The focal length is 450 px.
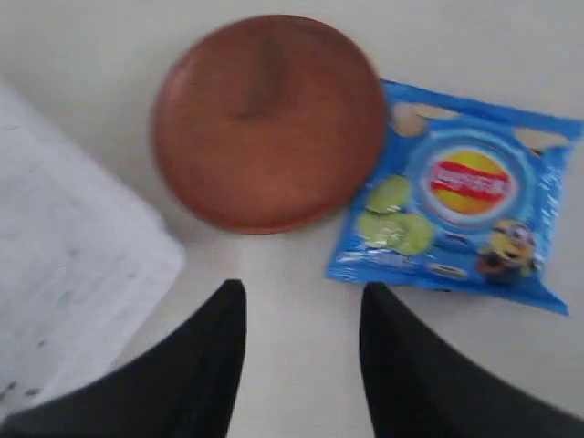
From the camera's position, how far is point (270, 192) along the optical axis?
0.927ft

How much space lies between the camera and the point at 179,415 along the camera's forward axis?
0.064 m

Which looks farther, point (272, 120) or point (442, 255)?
point (272, 120)

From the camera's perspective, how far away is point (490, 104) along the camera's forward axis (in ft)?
0.913

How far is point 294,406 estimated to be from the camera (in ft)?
0.854

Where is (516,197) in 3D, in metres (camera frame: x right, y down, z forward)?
(0.125, -0.003, 0.251)

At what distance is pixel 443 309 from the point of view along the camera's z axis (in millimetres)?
269

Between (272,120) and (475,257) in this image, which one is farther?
(272,120)

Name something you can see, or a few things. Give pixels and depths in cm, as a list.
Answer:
- plate (266, 121): 29.5 cm

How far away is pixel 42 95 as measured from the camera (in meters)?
0.309

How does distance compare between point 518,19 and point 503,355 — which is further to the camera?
point 518,19

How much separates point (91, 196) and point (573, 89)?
1.055 feet

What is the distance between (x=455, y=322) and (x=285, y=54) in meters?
0.202

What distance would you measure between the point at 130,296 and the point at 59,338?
4.7 cm

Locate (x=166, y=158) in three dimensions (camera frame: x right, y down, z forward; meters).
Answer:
(-0.080, -0.028, 0.288)

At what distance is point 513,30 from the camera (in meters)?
0.311

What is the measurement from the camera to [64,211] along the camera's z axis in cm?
28.7

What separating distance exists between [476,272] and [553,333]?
0.069 m
